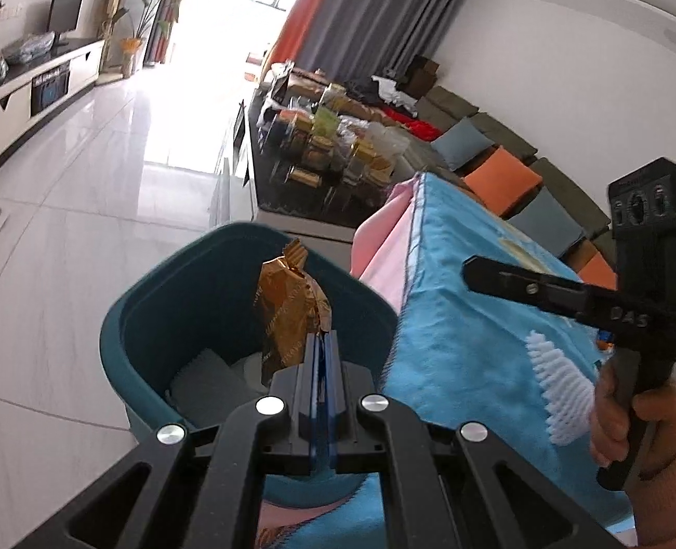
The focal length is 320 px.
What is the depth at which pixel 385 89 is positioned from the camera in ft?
8.639

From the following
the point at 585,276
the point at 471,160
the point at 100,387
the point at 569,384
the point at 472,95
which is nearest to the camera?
the point at 569,384

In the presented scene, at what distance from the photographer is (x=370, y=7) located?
258.0cm

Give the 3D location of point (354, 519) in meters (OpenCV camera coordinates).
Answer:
(0.011, 0.128, 0.131)

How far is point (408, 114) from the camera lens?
2651mm

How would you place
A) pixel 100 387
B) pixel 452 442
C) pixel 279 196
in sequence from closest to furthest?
1. pixel 452 442
2. pixel 100 387
3. pixel 279 196

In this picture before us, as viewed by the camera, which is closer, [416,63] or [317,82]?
[317,82]

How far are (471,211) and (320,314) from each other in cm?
36.2

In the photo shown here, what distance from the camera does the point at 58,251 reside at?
77.2 centimetres

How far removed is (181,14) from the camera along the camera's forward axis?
220.8 centimetres

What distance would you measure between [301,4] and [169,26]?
1370 millimetres

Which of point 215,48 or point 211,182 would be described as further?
point 215,48

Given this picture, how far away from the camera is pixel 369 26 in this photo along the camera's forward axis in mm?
2762

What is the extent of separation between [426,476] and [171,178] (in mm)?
1595

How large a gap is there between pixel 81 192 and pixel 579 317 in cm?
152.5

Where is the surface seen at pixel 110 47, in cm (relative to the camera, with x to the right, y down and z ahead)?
(-192.7, -194.5, 168.8)

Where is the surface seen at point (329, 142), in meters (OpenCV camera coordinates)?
(-0.027, -0.451, 1.035)

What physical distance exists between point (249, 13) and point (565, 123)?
3287 mm

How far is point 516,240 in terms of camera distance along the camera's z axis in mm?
446

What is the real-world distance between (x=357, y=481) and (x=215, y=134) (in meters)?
2.144

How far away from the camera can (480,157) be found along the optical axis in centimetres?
210.6

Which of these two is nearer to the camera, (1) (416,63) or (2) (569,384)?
(2) (569,384)

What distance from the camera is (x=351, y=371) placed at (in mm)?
98
